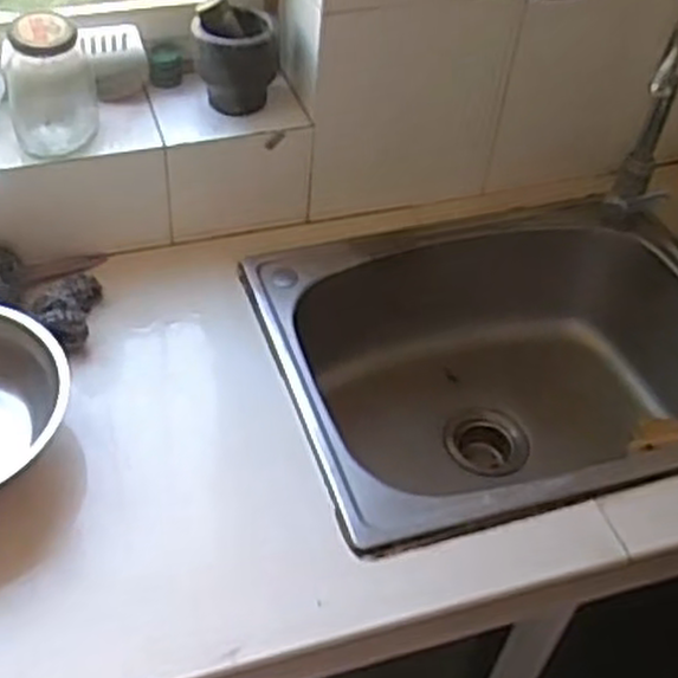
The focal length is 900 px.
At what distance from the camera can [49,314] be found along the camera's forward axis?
3.211 ft

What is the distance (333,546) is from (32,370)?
0.35m

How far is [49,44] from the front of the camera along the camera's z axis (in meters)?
0.92

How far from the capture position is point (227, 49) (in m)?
1.00

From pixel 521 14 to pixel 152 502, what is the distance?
0.71 metres

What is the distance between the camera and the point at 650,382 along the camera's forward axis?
1.22 metres

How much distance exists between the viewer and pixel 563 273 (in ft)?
4.12

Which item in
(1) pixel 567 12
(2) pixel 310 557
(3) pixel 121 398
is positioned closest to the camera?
(2) pixel 310 557

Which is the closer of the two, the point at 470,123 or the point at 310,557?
the point at 310,557

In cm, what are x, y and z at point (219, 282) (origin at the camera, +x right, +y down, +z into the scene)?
(-14.9, -7.1, 109.6)

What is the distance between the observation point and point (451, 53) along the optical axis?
3.634 feet

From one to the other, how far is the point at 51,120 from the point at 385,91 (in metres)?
0.41

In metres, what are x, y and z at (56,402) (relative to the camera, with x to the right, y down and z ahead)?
(-0.282, 0.062, 0.880)

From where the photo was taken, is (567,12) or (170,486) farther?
(567,12)

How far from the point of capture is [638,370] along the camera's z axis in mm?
1236

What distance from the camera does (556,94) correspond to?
1.15 metres

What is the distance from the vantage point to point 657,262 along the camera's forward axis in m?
1.19

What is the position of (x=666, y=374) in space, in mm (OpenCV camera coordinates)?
(427, 45, 1200)

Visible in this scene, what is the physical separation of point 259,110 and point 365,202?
20.6 cm

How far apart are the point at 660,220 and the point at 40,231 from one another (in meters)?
0.81

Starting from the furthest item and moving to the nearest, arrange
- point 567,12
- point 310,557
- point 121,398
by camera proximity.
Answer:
point 567,12 → point 121,398 → point 310,557

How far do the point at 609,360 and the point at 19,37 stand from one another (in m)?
0.85
